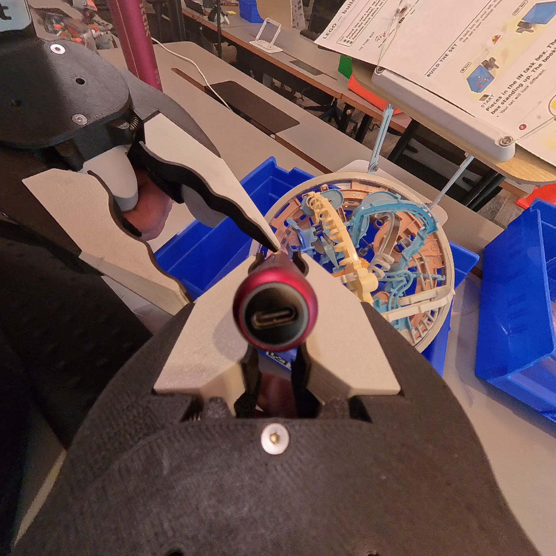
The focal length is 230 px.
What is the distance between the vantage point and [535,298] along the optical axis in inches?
10.32

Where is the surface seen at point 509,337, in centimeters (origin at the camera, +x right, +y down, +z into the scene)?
(27.1, 6.9, 27.3)

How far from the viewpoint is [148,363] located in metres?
0.069

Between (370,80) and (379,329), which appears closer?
(379,329)

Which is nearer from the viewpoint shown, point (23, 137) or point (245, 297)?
point (245, 297)

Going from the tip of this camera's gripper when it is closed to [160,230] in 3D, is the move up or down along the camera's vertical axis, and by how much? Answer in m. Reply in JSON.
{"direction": "up", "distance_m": 0.025}

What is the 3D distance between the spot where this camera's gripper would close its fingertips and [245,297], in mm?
98

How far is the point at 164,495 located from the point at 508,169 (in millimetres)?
410

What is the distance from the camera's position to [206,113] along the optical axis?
0.531 m

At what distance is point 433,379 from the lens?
2.59 inches

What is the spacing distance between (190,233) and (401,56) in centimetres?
36.5

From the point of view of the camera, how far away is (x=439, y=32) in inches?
11.70

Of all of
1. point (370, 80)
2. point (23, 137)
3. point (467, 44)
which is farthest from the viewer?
point (370, 80)

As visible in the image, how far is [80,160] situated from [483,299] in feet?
1.602

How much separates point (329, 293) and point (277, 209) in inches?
6.24

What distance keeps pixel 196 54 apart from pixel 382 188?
818mm

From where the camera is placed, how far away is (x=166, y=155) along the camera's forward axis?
0.130m

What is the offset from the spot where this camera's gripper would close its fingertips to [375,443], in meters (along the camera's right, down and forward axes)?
(0.020, 0.050, -0.104)

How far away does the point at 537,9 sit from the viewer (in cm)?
26.1

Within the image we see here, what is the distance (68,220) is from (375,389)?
0.139 m

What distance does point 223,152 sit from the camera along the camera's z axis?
18.27 inches

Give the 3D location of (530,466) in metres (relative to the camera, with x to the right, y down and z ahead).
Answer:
(0.274, 0.205, 0.253)

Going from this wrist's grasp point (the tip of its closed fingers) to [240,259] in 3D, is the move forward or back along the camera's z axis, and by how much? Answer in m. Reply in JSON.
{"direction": "forward", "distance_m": 0.182}

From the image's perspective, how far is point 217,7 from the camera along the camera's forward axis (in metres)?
1.754

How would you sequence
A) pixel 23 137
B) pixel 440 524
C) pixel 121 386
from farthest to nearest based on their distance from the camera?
pixel 23 137 > pixel 121 386 > pixel 440 524

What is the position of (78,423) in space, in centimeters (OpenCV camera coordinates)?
(-16.7, 12.2, 19.6)

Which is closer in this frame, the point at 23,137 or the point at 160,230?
the point at 23,137
